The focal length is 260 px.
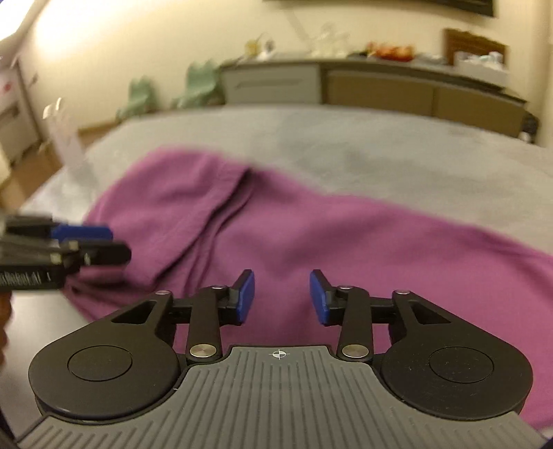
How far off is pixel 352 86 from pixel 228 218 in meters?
1.304

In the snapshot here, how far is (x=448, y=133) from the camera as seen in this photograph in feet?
1.249

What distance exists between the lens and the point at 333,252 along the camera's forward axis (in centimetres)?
19.0

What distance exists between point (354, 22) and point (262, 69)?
2.295ft

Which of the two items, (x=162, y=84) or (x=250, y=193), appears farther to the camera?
(x=162, y=84)

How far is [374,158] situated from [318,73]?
1191 millimetres

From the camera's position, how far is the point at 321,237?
19.6 cm

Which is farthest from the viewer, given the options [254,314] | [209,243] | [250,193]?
[250,193]

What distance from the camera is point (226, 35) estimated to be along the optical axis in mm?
1540

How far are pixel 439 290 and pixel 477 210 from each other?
0.139 m

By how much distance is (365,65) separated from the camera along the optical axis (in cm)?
113.6

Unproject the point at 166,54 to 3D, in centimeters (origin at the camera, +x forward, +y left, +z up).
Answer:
(174.4, 101.5, 146.9)

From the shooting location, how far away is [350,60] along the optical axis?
1147 mm

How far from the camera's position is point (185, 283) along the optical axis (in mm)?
175

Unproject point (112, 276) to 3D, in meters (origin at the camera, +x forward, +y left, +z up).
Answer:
(0.186, 0.147, -0.048)

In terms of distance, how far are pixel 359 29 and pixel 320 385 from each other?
1840mm

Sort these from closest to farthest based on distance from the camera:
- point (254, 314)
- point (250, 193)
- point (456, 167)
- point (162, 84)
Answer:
point (254, 314) < point (250, 193) < point (456, 167) < point (162, 84)

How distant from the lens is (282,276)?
173 mm

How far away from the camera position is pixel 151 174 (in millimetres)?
273

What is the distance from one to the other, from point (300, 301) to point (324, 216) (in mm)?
77

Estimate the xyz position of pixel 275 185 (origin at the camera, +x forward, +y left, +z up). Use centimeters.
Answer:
(24.0, 0.6, 3.4)

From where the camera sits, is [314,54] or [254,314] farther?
[314,54]

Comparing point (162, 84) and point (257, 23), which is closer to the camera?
point (257, 23)
